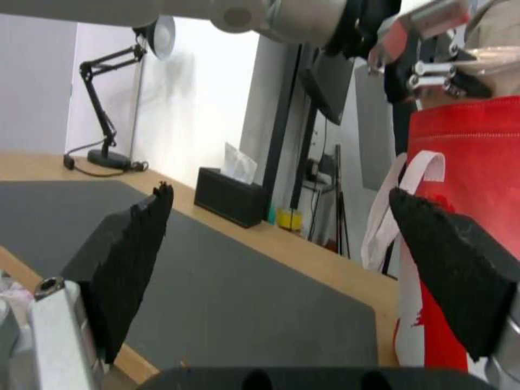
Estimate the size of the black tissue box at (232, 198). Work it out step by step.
True size: about 23.5 cm
Edges: (196, 184), (264, 211)
Size in pixels = sqrt((264 - 196)^2 + (211 - 184)^2) = 73 px
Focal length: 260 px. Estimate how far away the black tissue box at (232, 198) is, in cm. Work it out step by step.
Distance = focal length * true size / size in pixels = 260 * 23.5 / 73 = 83.7 cm
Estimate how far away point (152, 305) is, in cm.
36.9
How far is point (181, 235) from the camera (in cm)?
56.7
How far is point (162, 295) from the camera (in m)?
0.393
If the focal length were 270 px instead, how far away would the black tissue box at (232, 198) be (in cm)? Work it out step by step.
Distance = focal length * true size / size in pixels = 270 * 23.5 / 73 = 86.9 cm
